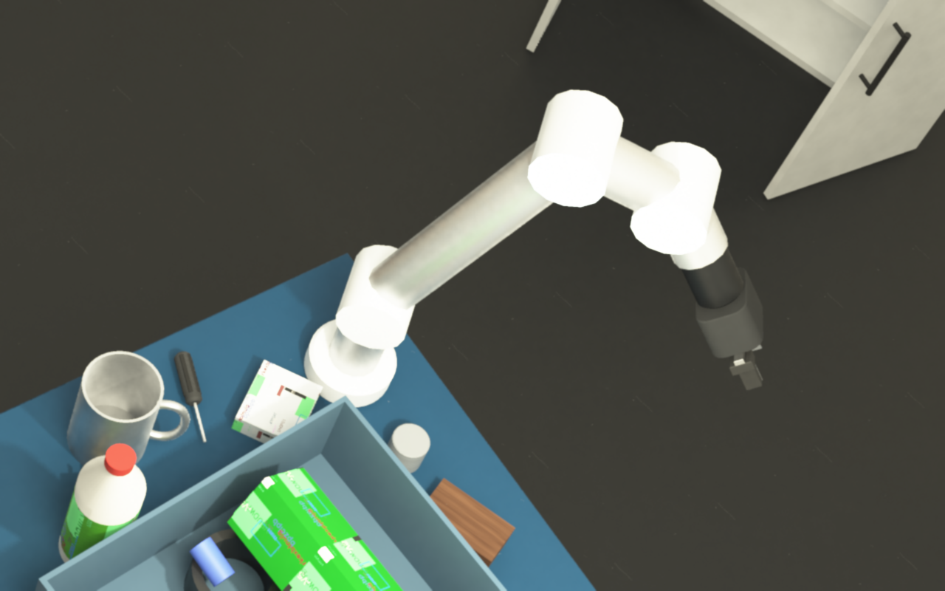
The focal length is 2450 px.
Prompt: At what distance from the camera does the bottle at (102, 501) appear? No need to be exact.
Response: 2.4 m

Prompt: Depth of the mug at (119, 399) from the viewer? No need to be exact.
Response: 2.7 m

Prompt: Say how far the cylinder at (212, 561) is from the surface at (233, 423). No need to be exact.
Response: 0.2 m

